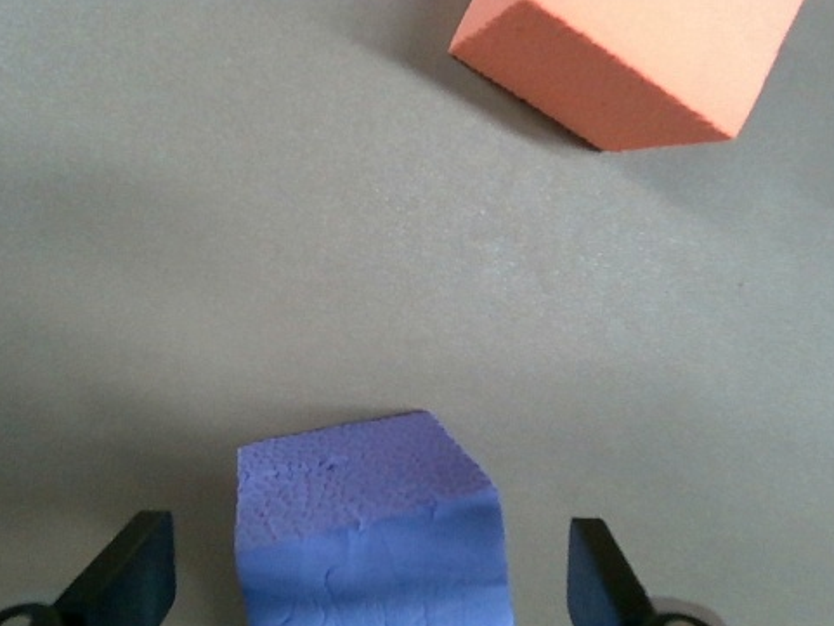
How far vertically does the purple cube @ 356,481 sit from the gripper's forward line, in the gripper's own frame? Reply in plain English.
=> You need 0.020 m up.
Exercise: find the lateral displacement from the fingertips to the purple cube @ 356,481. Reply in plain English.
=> Looks like 0.003 m left.
